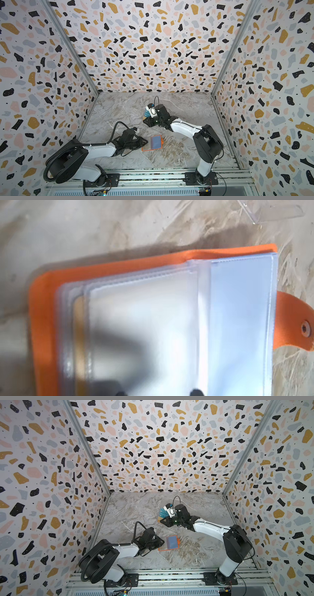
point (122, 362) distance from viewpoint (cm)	9.9
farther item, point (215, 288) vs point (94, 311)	point (215, 288)
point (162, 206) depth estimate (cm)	11.0
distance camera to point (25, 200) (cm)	7.1
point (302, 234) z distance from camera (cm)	25.9
